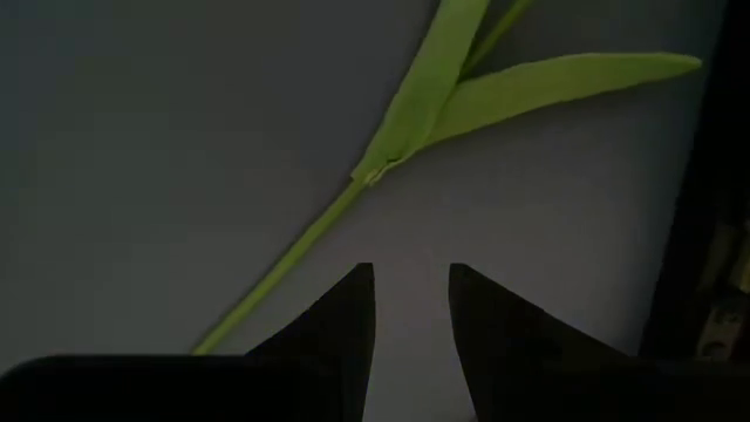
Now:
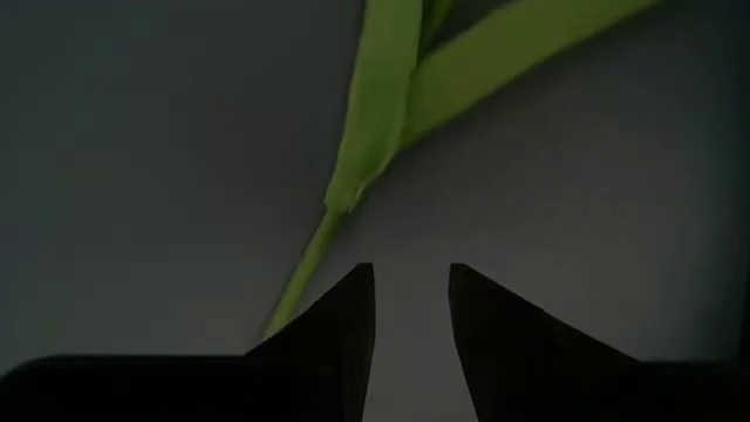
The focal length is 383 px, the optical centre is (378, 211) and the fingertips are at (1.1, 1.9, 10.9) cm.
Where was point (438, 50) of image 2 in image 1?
[473, 80]
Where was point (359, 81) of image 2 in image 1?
[404, 89]
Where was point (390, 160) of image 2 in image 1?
[412, 154]
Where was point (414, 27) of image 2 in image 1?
[463, 52]
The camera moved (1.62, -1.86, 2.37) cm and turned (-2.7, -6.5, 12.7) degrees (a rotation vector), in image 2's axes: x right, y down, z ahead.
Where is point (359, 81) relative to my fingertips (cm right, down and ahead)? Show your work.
Same point in image 1: (404, 89)
Lens distortion: small
With the camera's turn undone = (404, 89) rotated by (2.7, 6.5, -12.7) degrees = (418, 60)
Parallax in x = 418 - 359 = 59 px
Pixels from centre = 418 - 378 = 40 px
Depth = (focal length * move right - pixels from centre * move ahead) / parallax = (383 * 1.62 - 40 * 2.37) / 59 = (620.46 - 94.8) / 59 = 525.66 / 59 = 8.9 cm
Right of the camera = (x - centre x) * depth / focal length = (359 - 378) * 8.9 / 383 = -0.4 cm
Down from the camera = (y - centre y) * depth / focal length = (81 - 211) * 8.9 / 383 = -3.0 cm
Offset = (right, down, depth) - fingertips = (-0.4, -3.0, 8.9) - (1.1, 1.9, 10.9) = (-1.5, -4.9, -2.0) cm
If I closed now, would that point be between the fingertips? no
